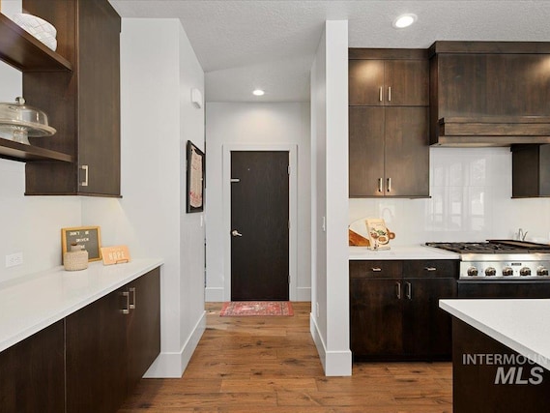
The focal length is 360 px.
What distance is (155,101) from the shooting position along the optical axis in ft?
8.69

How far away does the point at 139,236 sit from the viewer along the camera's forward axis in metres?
2.65

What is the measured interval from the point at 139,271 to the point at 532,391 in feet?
6.50

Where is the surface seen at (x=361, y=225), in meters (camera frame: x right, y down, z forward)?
(0.84, 0.19, 3.48)

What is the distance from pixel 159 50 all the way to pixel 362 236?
2.39 metres

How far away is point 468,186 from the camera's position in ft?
11.6

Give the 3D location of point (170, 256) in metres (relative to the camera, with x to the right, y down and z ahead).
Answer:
(-0.78, 0.37, 2.66)

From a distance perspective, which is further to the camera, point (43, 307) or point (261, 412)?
point (261, 412)

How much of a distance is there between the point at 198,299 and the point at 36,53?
2.38m

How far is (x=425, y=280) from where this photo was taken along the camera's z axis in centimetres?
289

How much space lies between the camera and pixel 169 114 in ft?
8.69

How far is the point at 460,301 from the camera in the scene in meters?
1.51

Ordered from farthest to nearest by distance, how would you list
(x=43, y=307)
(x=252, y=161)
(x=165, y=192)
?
(x=252, y=161)
(x=165, y=192)
(x=43, y=307)

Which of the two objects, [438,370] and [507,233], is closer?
[438,370]

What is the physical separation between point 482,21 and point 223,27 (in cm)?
198

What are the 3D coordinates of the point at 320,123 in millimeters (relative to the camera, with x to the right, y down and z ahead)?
(386, -708, 3044)

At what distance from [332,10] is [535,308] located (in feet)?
7.21

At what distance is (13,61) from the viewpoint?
1.92 metres

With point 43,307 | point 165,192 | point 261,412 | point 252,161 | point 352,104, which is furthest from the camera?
point 252,161

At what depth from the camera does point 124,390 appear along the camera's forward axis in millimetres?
1983

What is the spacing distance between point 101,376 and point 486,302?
1.80m

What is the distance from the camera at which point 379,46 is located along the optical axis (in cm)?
315

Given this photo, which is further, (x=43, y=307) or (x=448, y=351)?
(x=448, y=351)
